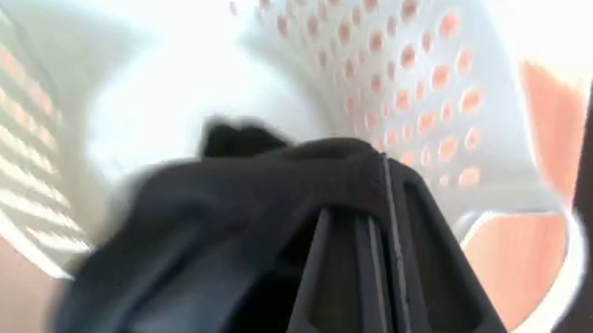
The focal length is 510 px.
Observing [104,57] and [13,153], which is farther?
[104,57]

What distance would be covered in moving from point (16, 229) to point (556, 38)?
30.25 inches

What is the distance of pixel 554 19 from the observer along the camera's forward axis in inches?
28.79

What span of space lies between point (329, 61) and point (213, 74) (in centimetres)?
14.4

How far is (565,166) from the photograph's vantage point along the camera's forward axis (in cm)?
76.7

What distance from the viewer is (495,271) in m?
0.698

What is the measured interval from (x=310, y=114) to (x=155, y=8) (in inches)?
8.43

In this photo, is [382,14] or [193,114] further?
[193,114]

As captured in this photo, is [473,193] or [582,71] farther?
[582,71]

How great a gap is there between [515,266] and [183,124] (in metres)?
0.498

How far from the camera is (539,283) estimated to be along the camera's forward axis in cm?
70.7

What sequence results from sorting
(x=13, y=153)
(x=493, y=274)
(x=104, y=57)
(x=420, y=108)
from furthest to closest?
(x=493, y=274), (x=104, y=57), (x=420, y=108), (x=13, y=153)

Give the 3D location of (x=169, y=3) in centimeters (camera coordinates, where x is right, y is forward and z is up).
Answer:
(-13.5, 57.5, 17.6)

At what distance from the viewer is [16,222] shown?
0.297 metres

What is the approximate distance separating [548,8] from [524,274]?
38.6cm

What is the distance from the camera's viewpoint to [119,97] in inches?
24.01

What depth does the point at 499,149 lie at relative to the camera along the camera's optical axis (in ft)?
1.263

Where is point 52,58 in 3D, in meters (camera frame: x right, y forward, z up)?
(-0.222, 0.492, 0.098)

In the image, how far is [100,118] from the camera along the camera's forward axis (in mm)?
599

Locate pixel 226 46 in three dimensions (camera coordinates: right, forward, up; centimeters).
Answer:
(-8.3, 63.8, 14.6)

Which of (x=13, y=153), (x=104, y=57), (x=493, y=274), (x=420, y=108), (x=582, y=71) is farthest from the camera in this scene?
(x=582, y=71)

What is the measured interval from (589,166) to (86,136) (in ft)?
2.314

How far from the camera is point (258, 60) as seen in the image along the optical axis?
64.5 cm
